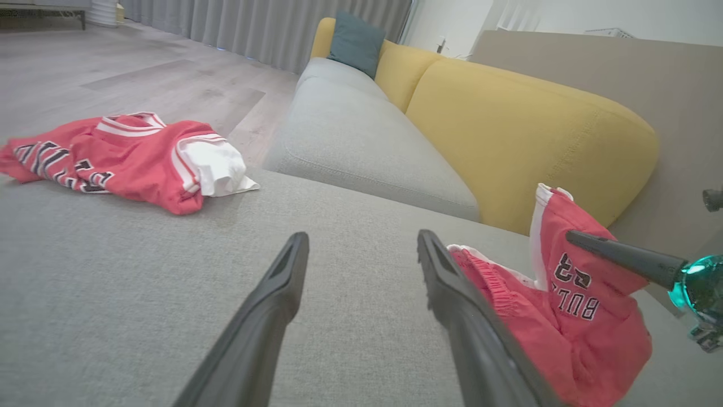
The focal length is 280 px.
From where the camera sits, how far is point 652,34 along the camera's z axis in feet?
3.198

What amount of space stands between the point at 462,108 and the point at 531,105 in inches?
13.11

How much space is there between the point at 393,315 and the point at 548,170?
23.50 inches

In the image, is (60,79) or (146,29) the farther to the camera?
(146,29)

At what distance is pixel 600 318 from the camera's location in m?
0.225

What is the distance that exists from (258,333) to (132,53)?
2.781 meters

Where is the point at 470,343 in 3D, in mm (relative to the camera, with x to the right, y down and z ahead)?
(26, 31, 65)

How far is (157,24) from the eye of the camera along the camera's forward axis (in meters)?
2.944

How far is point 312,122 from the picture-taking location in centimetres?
76.2

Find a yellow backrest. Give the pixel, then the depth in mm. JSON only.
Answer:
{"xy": [525, 129], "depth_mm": 724}

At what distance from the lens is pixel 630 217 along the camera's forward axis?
0.713m

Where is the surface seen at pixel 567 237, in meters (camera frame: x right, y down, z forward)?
(0.187, 0.019, 0.245)

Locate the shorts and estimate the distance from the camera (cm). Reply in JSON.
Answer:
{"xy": [570, 316], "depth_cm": 24.1}

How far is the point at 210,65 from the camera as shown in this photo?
2360 millimetres

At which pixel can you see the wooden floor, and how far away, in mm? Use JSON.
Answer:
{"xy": [142, 73], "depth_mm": 1644}

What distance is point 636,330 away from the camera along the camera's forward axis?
0.212 meters

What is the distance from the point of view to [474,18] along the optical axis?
1741mm

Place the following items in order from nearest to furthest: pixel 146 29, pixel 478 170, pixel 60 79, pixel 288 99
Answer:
pixel 478 170 → pixel 60 79 → pixel 288 99 → pixel 146 29

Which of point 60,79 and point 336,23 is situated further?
point 336,23

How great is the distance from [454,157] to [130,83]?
1769 mm
